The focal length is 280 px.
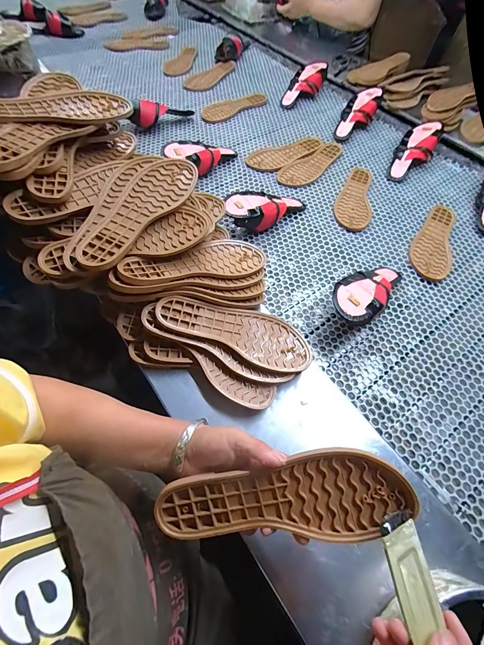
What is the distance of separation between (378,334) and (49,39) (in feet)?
4.93

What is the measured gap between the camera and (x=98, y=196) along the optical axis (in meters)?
0.45

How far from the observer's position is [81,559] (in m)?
0.18

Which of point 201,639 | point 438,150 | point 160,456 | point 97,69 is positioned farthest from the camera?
point 97,69

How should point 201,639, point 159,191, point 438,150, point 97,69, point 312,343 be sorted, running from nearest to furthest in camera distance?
1. point 201,639
2. point 159,191
3. point 312,343
4. point 438,150
5. point 97,69

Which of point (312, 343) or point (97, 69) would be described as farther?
point (97, 69)

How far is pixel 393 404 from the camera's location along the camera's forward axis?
1.546ft

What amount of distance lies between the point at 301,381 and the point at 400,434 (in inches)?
6.83

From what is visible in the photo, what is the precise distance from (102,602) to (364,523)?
0.754 ft

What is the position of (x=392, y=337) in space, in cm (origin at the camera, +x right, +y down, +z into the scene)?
(28.4, 2.7, 53.2)

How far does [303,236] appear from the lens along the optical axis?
65.2 cm

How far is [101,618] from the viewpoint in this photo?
0.17m

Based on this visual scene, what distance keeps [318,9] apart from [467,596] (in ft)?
5.47

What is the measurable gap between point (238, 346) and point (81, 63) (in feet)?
4.00

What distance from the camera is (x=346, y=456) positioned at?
0.890ft

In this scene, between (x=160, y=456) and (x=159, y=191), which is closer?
(x=160, y=456)

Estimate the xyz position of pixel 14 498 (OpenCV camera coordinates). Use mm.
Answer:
(-143, 111, 178)

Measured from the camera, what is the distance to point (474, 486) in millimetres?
413

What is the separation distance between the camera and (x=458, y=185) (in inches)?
29.28

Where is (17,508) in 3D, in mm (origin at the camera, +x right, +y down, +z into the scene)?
(-144, 119, 182)

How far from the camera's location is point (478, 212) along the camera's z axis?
67.8cm

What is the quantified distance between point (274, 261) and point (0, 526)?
1.818 feet

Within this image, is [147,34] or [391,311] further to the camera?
[147,34]
